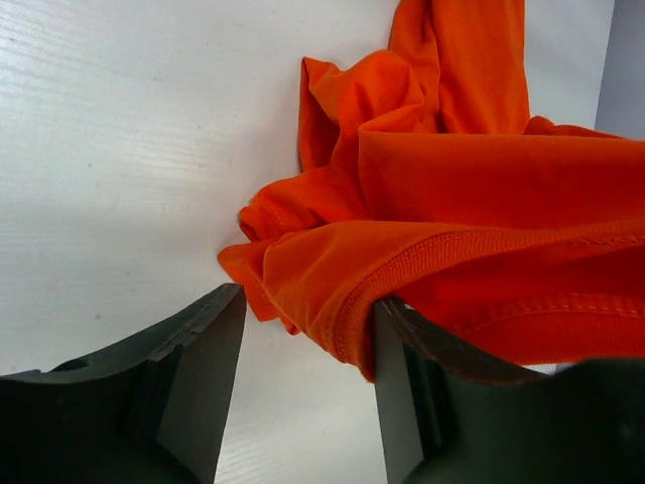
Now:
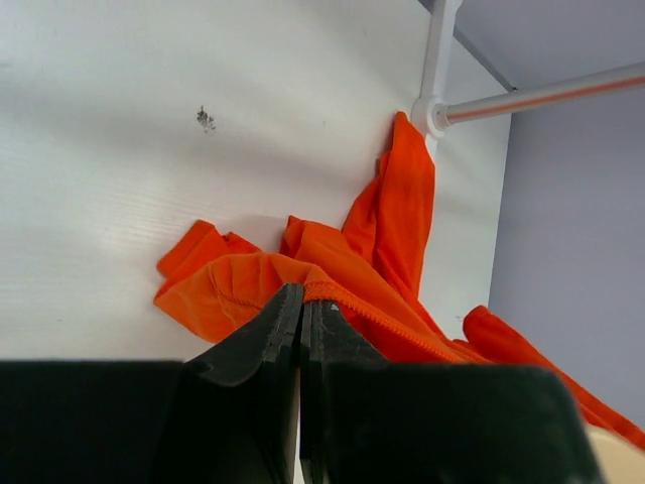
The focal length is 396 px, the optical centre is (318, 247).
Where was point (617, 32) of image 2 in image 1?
out of view
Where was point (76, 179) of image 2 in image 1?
out of view
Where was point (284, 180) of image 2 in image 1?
out of view
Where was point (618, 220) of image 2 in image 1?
out of view
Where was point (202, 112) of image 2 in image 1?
out of view
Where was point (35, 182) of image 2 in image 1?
out of view
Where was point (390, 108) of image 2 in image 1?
out of view
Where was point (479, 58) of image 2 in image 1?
out of view
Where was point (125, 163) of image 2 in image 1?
out of view
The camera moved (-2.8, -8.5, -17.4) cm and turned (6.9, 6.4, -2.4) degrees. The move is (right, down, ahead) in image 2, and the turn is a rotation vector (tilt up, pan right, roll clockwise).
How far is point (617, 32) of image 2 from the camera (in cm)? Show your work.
In image 1: out of view, so can't triangulate
Depth by eye ≈ 58.3 cm
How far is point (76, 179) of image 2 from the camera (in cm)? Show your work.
In image 1: out of view, so can't triangulate
Depth by eye ≈ 27.3 cm
